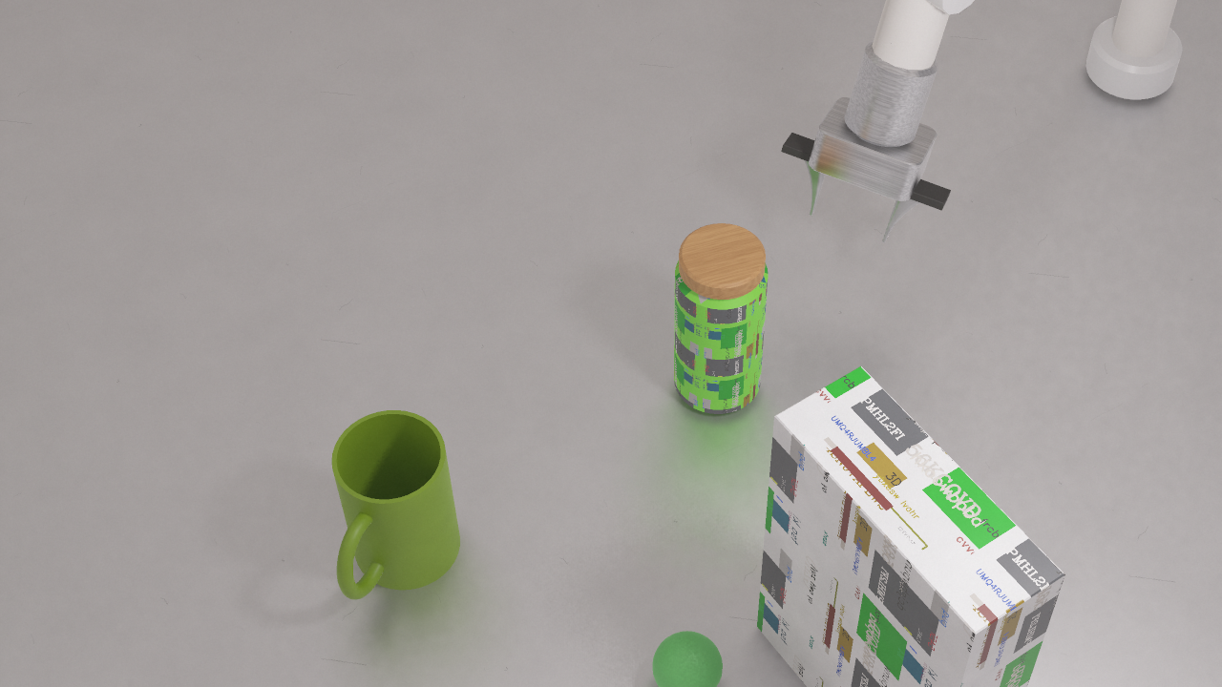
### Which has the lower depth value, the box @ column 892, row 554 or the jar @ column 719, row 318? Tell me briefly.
The box.

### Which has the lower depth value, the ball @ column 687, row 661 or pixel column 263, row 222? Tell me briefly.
The ball @ column 687, row 661.

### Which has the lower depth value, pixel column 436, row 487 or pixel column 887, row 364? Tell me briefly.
Pixel column 436, row 487.

